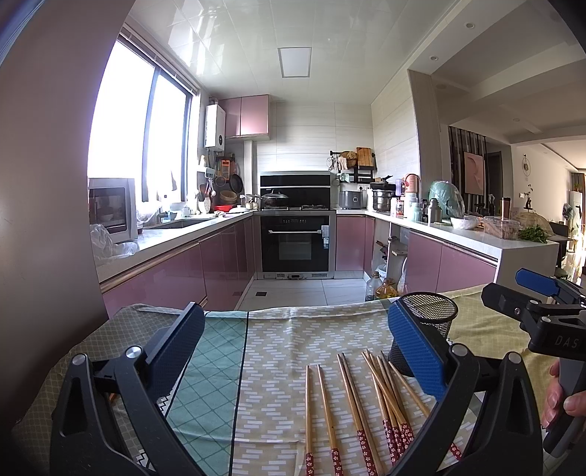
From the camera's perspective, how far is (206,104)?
2198 mm

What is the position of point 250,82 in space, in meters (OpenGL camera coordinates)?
(-0.486, 1.738, -2.109)

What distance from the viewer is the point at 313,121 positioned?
9.046 feet

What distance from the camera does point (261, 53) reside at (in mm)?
1533

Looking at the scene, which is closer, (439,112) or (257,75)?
(257,75)

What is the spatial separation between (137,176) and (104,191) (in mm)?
1004

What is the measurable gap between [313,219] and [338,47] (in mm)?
1771

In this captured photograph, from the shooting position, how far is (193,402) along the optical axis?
0.203 m

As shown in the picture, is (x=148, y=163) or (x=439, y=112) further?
(x=439, y=112)

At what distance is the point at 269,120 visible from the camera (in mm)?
2515

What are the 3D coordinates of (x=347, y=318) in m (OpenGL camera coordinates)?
(0.103, -0.151, -0.404)

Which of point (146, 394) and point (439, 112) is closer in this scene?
point (146, 394)

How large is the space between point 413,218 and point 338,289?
1.113 m

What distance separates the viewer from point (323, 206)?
2723 millimetres

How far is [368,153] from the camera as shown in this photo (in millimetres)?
2775

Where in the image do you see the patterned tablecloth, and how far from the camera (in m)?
(280,351), 0.320 m

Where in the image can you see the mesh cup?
(430, 325)

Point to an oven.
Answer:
(296, 243)

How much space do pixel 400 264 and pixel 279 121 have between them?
2.302 meters

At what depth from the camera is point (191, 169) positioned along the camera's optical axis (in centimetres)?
218.2
